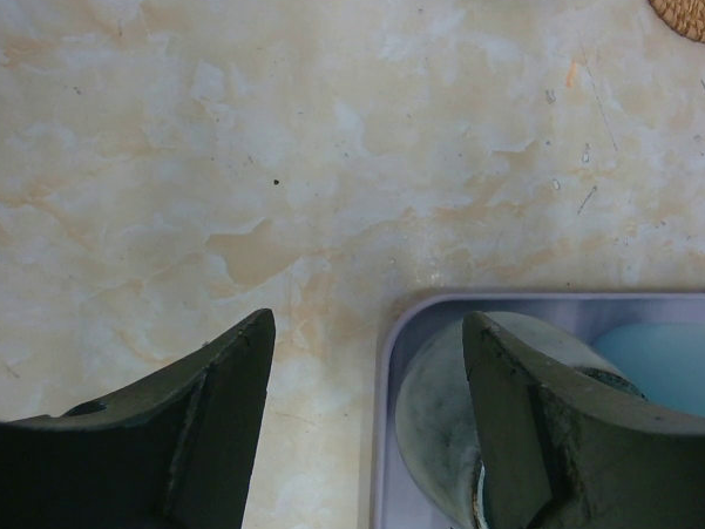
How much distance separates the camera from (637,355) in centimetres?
22.4

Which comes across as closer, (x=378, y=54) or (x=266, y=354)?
(x=266, y=354)

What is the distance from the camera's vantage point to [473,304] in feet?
0.790

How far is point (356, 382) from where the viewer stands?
0.233 metres

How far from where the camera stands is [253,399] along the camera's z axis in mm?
126

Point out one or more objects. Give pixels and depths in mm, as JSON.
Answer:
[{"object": "grey-green cup", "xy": [436, 418], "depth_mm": 170}]

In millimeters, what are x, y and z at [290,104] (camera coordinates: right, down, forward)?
(-29, -74, 214)

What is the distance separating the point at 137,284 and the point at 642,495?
0.202 meters

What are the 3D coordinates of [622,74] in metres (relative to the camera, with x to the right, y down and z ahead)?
(0.152, -0.107, 0.251)

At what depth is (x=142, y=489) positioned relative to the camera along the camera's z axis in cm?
6.6

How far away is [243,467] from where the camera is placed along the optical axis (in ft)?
0.383

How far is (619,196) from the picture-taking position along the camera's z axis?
257 mm

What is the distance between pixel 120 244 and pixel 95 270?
0.015 metres

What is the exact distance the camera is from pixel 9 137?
0.191 metres

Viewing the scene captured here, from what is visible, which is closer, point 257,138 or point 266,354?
point 266,354

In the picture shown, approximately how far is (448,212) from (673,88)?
15.9cm

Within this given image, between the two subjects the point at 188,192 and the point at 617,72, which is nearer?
the point at 188,192

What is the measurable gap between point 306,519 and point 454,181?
18.9 cm
